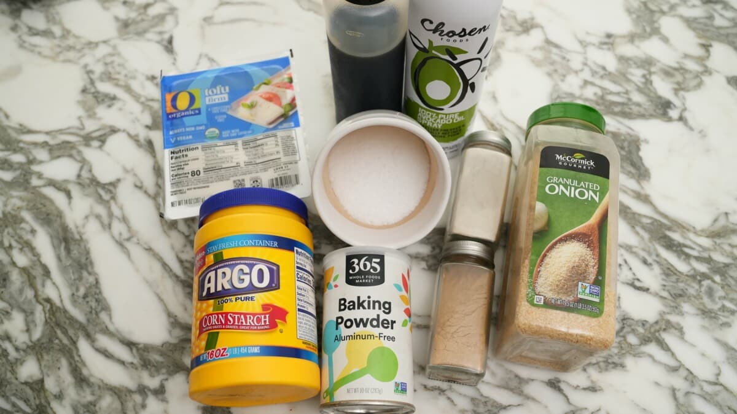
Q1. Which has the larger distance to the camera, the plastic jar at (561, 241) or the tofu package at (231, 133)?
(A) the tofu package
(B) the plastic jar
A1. (A)

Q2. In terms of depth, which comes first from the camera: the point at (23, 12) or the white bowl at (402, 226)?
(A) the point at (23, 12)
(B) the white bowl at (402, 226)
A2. (B)

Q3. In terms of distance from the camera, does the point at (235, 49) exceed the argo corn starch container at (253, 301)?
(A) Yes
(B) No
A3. (A)

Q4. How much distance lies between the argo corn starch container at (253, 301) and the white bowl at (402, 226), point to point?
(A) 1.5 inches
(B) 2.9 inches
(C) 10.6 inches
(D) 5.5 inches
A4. (D)

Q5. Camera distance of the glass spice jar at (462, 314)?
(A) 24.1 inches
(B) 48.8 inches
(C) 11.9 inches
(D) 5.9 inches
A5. (A)

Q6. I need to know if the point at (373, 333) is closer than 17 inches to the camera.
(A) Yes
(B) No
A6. (B)

